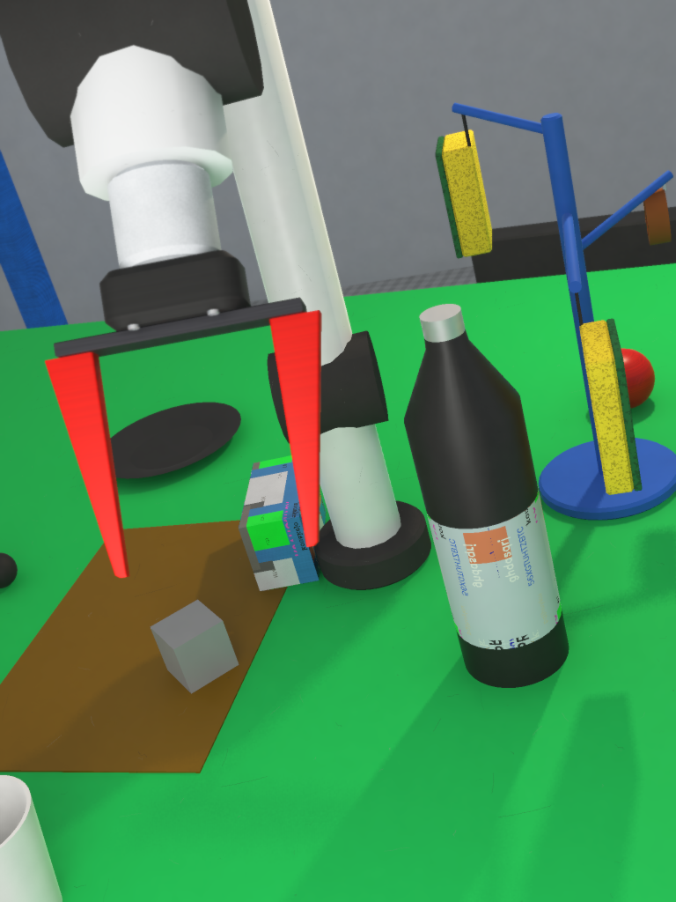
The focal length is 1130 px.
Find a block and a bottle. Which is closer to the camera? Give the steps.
Block: at (194, 646), depth ≈ 98.9 cm
Bottle: at (484, 509), depth ≈ 82.7 cm
Compare the depths: 82.7 < 98.9
Answer: bottle
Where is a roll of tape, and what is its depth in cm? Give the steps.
Position in the image: (657, 218)
Endpoints: (653, 193), (660, 243)
Apparent size = √((660 - 653)² + (243 - 193)²) = 50 px
Actual size ≈ 4.5 cm
Distance from the camera = focal length · actual size / apparent size = 1130 · 4.5 / 50 = 101.7 cm
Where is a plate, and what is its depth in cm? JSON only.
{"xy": [172, 439], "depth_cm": 148.1}
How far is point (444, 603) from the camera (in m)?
1.026
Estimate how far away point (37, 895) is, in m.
0.788
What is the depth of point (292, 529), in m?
1.080
